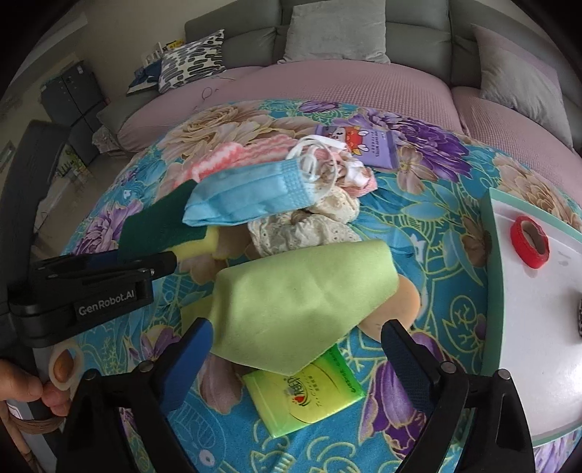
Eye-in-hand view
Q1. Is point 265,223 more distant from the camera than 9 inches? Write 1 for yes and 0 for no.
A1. 0

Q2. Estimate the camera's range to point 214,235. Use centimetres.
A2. About 16.3 centimetres

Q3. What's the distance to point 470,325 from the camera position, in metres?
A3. About 0.129 metres

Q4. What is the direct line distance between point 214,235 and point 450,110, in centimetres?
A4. About 55.5 centimetres

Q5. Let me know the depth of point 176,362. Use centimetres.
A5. About 7.2 centimetres

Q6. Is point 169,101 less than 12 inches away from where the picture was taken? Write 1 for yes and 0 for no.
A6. 0

